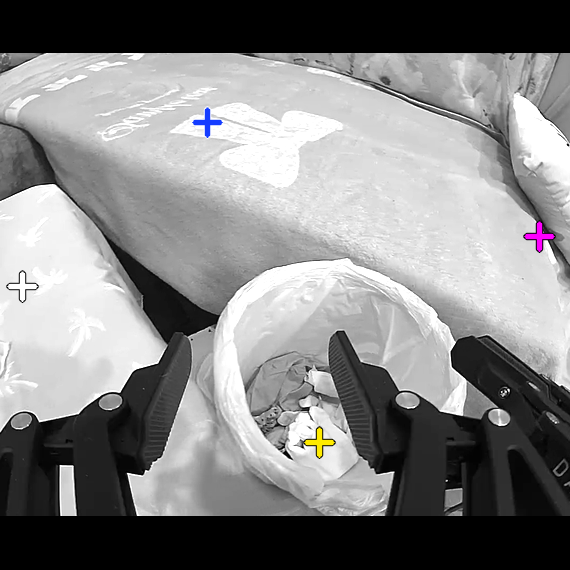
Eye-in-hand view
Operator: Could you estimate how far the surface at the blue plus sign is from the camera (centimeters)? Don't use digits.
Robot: forty-six centimetres
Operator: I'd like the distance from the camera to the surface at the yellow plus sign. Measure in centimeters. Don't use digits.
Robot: thirty-seven centimetres
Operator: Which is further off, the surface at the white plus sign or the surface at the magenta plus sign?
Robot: the surface at the magenta plus sign
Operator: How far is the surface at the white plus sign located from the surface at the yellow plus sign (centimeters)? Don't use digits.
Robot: thirty-nine centimetres
